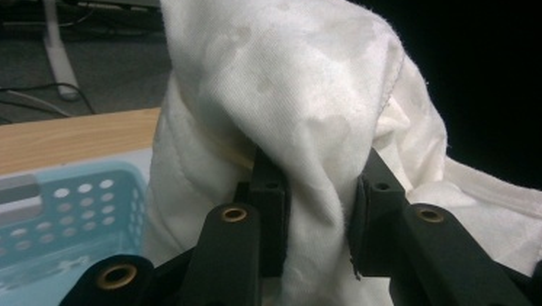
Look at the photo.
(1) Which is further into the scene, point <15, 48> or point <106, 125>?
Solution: point <15, 48>
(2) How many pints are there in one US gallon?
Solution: Eight pints
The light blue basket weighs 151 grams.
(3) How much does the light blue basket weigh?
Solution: The light blue basket weighs 151 grams.
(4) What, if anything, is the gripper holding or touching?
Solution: A white cloth
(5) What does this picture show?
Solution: A black gripper grasps a bunched-up white cloth, with a light blue perforated basket and a wooden surface to the left.
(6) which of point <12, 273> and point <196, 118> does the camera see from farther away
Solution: point <12, 273>
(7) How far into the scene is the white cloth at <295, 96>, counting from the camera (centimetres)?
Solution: 7.9 cm
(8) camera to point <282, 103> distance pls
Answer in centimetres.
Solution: 8.0 cm
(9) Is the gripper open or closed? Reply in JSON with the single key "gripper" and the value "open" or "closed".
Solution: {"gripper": "closed"}
